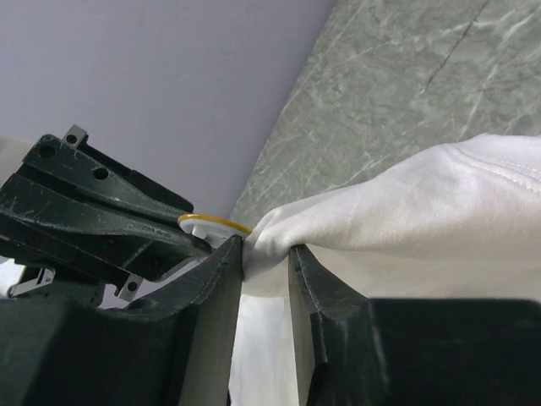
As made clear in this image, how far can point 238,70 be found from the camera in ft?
1.855

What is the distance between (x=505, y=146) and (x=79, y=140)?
264mm

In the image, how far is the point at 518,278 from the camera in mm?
193

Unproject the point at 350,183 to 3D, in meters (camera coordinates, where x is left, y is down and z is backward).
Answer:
(-0.082, -0.020, -0.372)

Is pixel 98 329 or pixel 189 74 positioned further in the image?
pixel 189 74

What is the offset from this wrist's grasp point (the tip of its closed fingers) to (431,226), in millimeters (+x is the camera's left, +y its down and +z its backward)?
(-81, -6, -13)

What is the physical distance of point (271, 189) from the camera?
0.553 m

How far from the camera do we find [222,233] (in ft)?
0.519

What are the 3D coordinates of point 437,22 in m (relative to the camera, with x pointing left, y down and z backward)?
(-0.151, -0.168, -0.310)

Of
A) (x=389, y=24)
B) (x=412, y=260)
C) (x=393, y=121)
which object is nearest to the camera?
(x=412, y=260)

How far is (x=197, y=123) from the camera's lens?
0.605 meters

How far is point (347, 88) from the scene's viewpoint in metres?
0.420

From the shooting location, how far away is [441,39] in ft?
0.987

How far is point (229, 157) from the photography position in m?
0.661

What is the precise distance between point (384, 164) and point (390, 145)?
0.019 m

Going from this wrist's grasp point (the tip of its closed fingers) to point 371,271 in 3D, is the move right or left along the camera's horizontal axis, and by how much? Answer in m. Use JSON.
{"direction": "right", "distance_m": 0.057}

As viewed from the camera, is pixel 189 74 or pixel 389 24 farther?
pixel 189 74

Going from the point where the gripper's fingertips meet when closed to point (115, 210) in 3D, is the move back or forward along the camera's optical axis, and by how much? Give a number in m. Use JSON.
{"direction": "forward", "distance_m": 0.030}

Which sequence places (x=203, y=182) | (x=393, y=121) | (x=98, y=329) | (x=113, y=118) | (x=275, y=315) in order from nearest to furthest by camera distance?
1. (x=98, y=329)
2. (x=393, y=121)
3. (x=275, y=315)
4. (x=113, y=118)
5. (x=203, y=182)

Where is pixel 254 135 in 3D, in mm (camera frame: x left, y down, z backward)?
(43, -126, -642)

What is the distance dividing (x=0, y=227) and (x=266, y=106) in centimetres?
48.7

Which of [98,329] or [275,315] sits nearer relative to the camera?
[98,329]

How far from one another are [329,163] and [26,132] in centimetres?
50.5

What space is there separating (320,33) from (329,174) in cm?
25.6

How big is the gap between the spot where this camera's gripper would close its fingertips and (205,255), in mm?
34

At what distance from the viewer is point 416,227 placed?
16.0 cm
